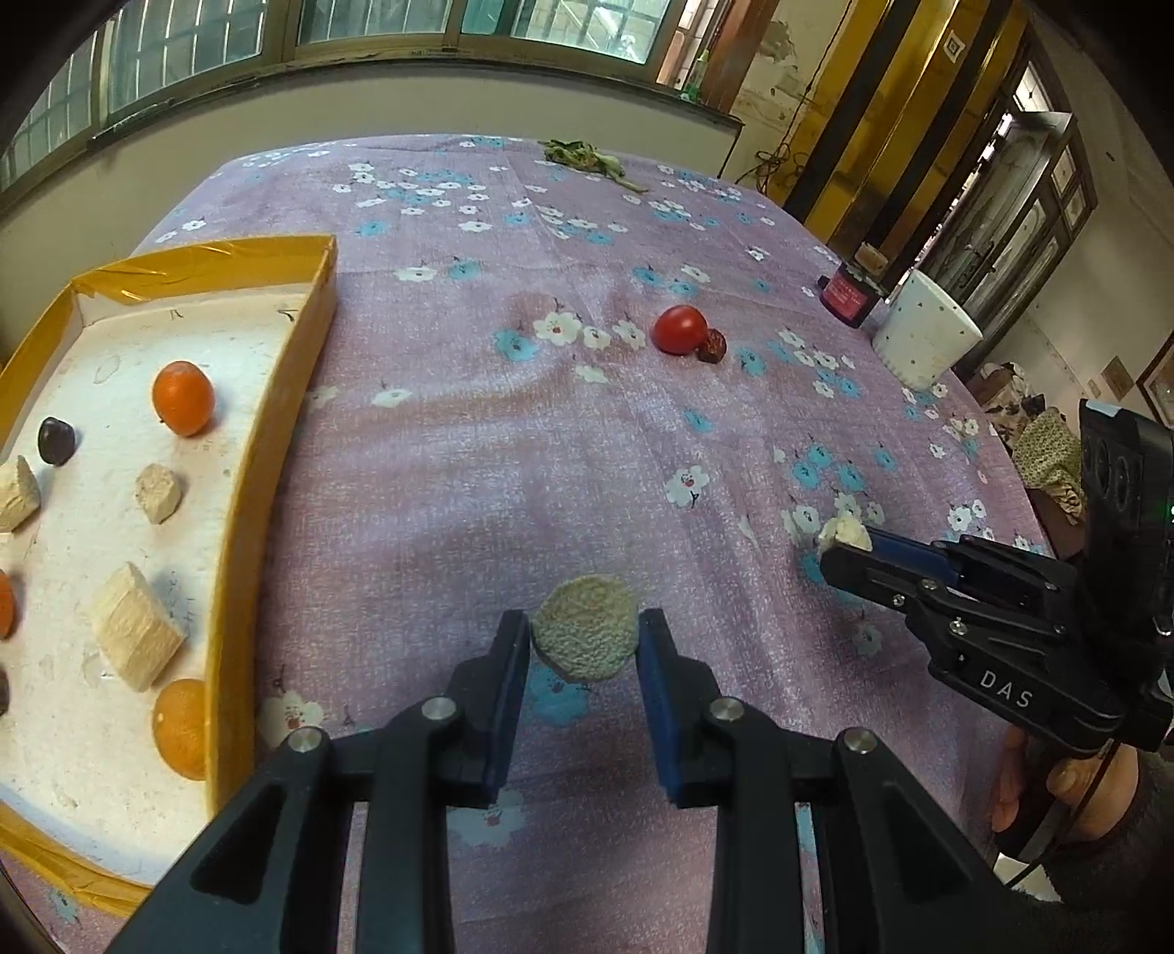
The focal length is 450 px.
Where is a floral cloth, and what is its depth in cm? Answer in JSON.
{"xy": [469, 456], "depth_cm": 18.7}
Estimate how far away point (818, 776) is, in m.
0.062
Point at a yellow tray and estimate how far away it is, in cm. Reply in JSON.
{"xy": [293, 382], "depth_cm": 15.7}
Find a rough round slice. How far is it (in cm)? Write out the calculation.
Pixel: (585, 637)
Edge pixels: (551, 668), (628, 586)
Size in the image = √((628 - 551)² + (668 - 586)²) = 112 px
Actual size ≈ 2.9 cm
Depth = focal length × actual size / size in the image = 450 × 2.9 / 112 = 11.7 cm
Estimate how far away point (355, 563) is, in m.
0.149
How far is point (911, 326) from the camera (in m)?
0.327
